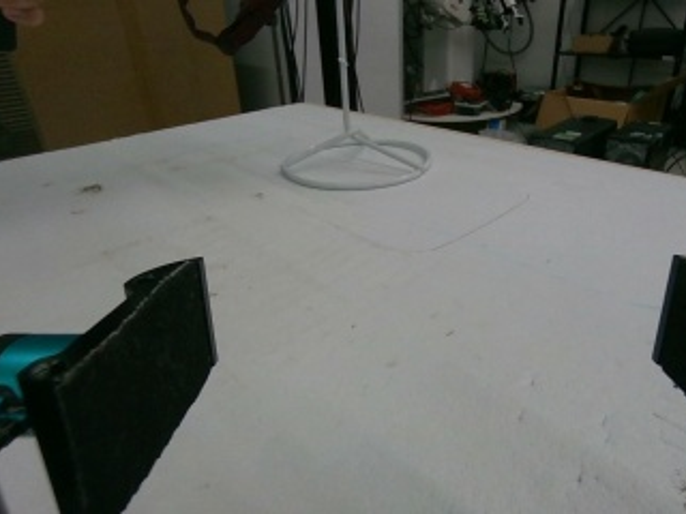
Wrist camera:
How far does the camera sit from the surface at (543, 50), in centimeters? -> 286.3 cm
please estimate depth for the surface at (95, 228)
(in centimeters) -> 34.7 cm
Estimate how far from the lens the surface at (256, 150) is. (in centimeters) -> 49.7 cm
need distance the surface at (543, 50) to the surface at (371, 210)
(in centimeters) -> 310.6 cm
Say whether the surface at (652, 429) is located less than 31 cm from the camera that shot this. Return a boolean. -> True
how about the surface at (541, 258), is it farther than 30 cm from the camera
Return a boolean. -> False
